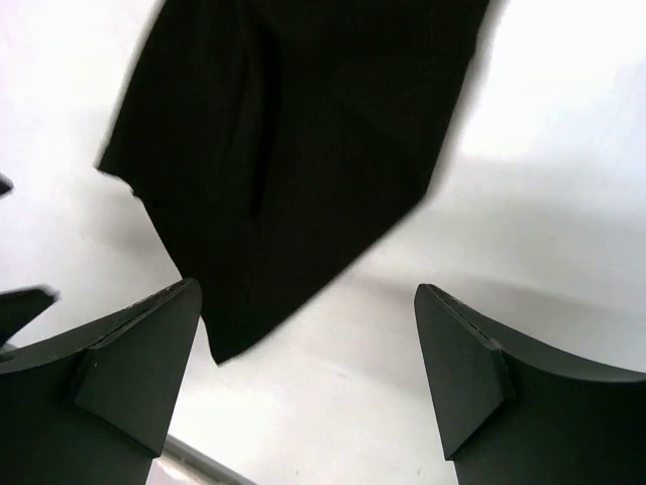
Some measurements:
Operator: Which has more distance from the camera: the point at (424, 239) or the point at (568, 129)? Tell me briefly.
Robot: The point at (424, 239) is further away.
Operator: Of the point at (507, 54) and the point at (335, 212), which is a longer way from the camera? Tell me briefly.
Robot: Looks like the point at (335, 212).
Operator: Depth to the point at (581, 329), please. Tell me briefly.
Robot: Roughly 0.210 metres from the viewpoint.
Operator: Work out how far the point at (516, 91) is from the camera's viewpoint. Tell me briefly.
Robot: Its depth is about 0.197 metres.
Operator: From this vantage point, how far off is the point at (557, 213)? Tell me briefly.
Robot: It's roughly 0.202 metres from the lens.
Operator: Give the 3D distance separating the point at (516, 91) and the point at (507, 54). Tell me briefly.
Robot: Around 0.019 metres.
